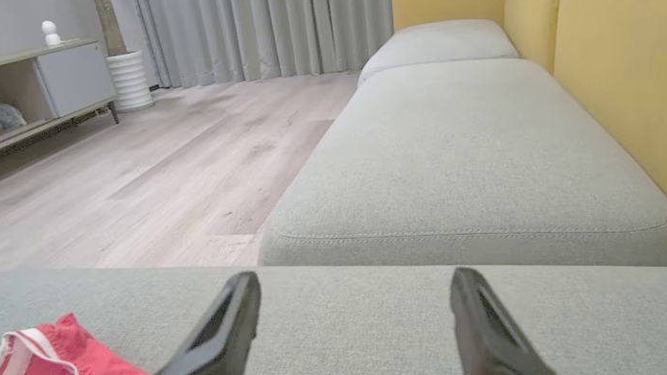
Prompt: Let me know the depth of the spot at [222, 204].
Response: Seen from the camera, the spot at [222, 204] lies at a depth of 64.9 inches.

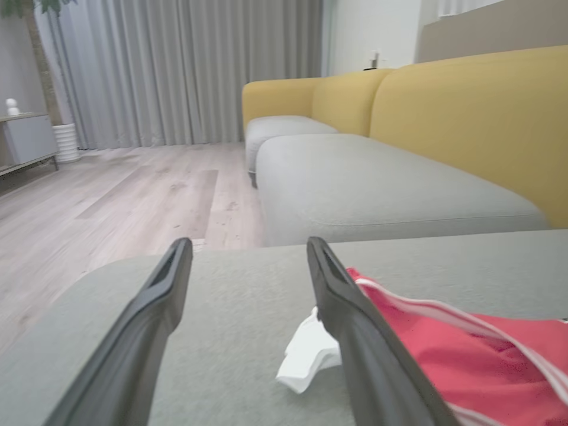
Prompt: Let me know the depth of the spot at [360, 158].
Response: Seen from the camera, the spot at [360, 158] lies at a depth of 38.7 inches.

